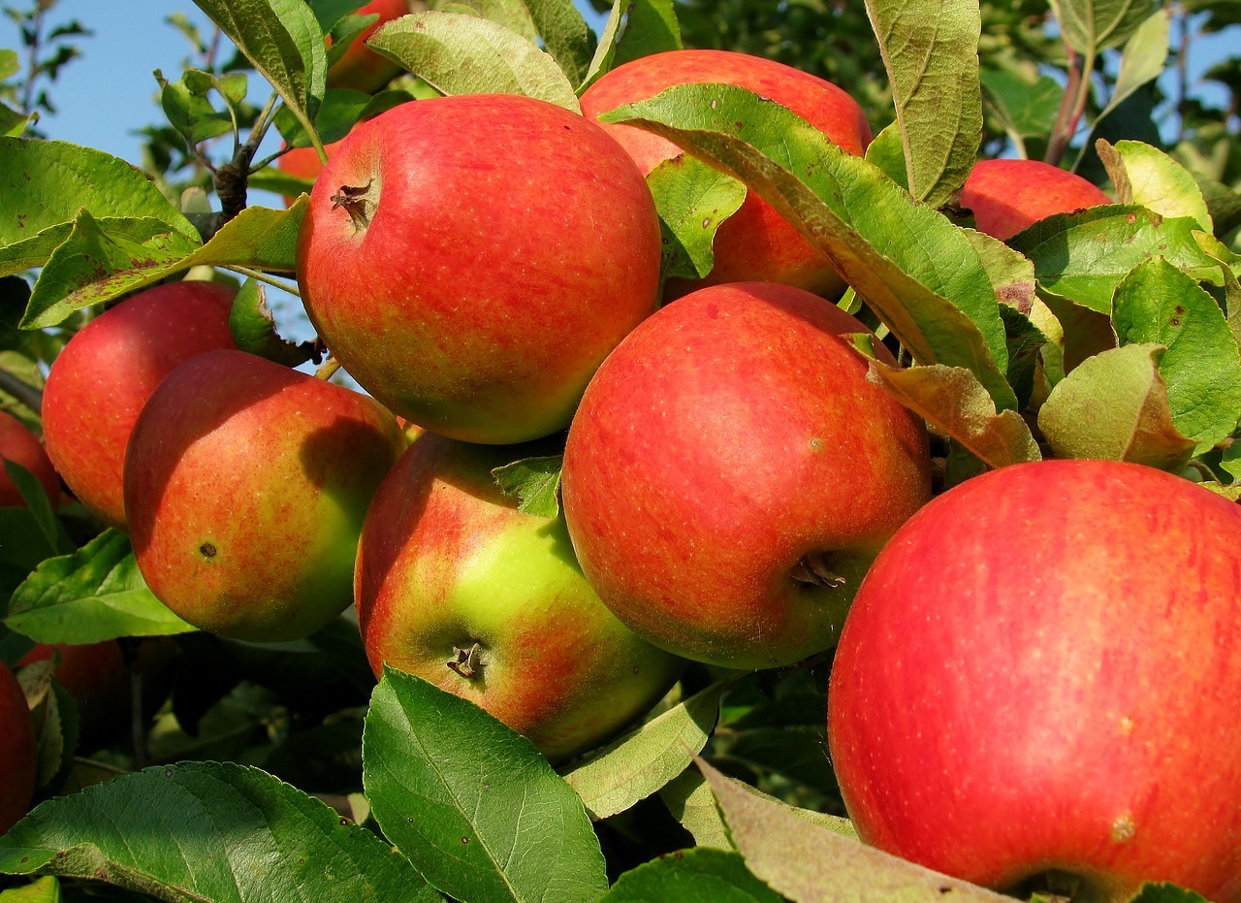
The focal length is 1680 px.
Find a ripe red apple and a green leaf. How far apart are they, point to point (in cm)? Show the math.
Ripe red apple: pixel (737, 476), depth ≈ 31.6 cm
Green leaf: pixel (846, 222), depth ≈ 30.9 cm
Difference in the image plane ≈ 5.1 cm
Depth difference = 31.6 - 30.9 = 0.7 cm
Distance = √(difference in the image plane² + depth difference²) = √(5.1² + 0.7²) = 5.1 cm
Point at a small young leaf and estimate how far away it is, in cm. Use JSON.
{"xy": [473, 56], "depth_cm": 40.4}
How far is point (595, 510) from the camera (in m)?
0.34
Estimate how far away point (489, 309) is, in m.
0.34
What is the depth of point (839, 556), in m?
0.33
